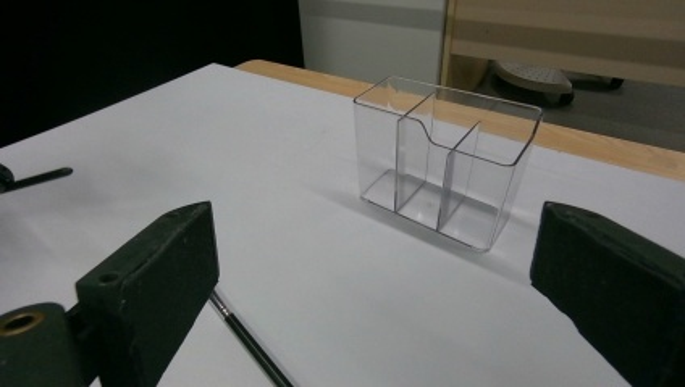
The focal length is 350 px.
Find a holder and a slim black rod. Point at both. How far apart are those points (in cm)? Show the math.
Holder: pixel (448, 133), depth ≈ 29.0 cm
Slim black rod: pixel (267, 365), depth ≈ 21.6 cm
Gap across the image ≈ 20.6 cm
Depth gap = 29.0 - 21.6 = 7.4 cm
Total distance = √(gap across the image² + depth gap²) = √(20.6² + 7.4²) = 21.9 cm
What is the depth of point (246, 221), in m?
0.32
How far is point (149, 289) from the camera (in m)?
0.06
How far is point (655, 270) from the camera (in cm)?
6.3
